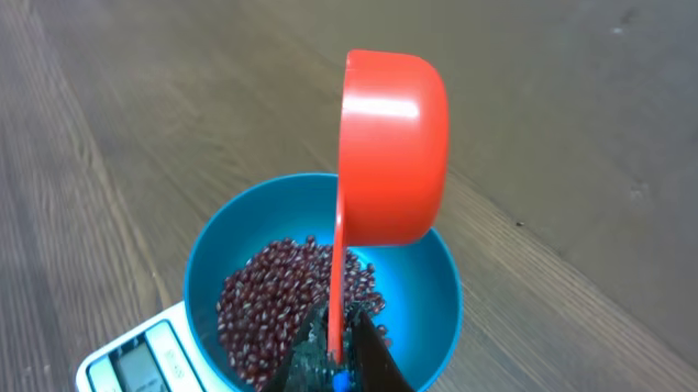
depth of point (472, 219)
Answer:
Roughly 42.8 cm.
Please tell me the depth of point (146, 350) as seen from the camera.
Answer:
Roughly 24.6 cm.
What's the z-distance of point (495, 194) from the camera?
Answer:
Roughly 45.6 cm.
